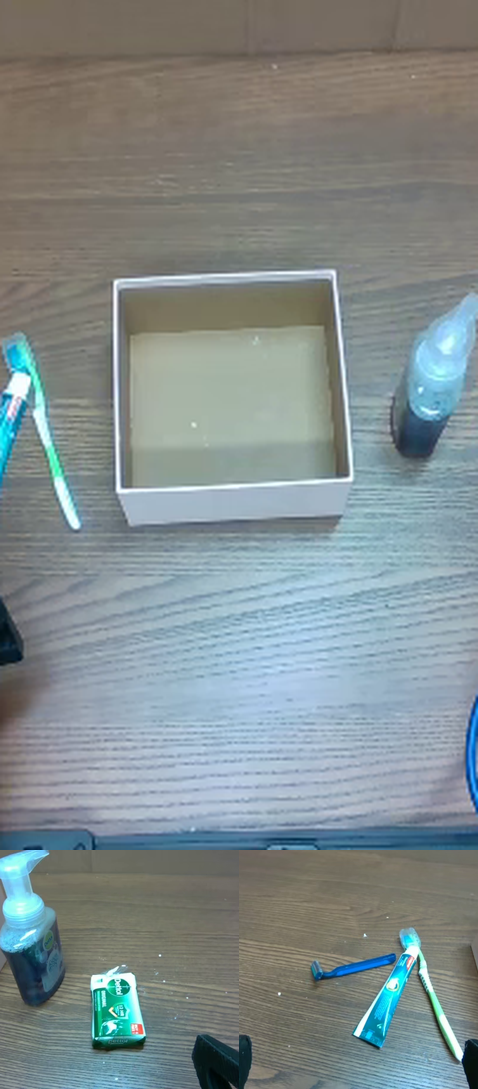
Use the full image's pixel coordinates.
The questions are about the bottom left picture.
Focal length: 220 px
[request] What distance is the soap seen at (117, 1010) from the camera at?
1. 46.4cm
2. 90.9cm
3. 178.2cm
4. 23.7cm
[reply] 4.
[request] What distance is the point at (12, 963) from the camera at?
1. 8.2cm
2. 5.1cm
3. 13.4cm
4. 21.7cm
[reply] 4.
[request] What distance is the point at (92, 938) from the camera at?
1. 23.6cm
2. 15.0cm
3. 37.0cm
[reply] 3.
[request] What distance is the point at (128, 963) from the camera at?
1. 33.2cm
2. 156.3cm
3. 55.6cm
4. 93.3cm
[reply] 1.
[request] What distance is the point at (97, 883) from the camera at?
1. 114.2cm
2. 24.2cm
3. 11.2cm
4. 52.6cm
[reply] 4.
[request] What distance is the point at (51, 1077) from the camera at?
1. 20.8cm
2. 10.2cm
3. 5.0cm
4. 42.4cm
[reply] 1.
